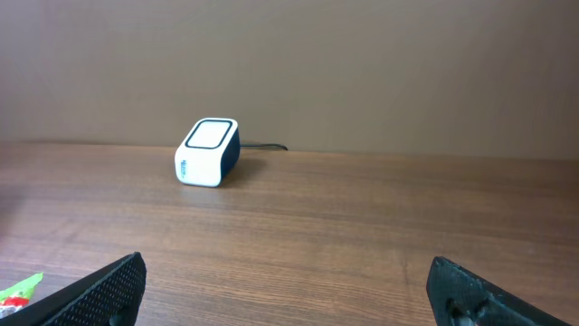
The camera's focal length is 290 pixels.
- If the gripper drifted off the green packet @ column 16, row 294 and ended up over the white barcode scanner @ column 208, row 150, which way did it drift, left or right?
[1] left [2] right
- 2
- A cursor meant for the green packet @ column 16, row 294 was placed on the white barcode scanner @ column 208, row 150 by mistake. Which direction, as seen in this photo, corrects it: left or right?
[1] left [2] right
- 1
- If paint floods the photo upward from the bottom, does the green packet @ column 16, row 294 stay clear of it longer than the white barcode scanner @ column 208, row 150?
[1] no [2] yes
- 1
